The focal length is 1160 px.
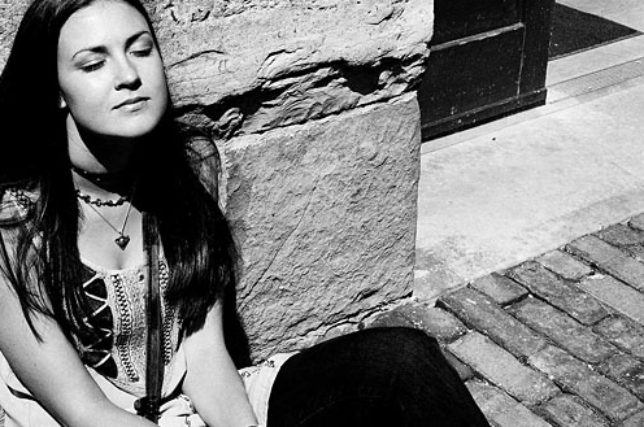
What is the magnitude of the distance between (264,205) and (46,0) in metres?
1.01

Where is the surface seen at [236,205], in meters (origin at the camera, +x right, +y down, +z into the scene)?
(-0.23, -0.02, 3.15)

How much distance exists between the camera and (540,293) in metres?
3.82

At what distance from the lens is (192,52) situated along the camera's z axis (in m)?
2.90

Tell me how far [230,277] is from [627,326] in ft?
4.54

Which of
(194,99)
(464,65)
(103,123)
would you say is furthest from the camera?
(464,65)

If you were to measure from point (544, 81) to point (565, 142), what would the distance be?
429mm

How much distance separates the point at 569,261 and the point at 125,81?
212cm

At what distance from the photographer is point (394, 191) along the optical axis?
349 cm

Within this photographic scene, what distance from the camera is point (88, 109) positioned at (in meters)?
2.37

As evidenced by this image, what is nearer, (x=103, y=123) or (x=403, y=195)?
(x=103, y=123)

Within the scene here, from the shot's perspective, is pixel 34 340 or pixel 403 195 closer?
pixel 34 340

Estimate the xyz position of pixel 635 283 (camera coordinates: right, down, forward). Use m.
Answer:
(1.04, 0.23, 3.88)

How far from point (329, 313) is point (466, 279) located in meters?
0.59

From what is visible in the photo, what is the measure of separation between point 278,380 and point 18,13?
3.33 feet

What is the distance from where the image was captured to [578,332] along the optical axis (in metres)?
3.62

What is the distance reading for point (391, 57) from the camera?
129 inches

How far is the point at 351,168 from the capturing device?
335 centimetres

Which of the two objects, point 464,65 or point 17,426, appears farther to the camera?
point 464,65

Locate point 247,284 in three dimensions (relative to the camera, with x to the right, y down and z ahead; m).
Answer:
(-0.21, 0.20, 3.28)

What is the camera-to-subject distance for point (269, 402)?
264 cm

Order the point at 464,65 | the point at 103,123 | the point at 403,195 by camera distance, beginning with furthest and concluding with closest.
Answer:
1. the point at 464,65
2. the point at 403,195
3. the point at 103,123

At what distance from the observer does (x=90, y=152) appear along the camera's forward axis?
2.51 m
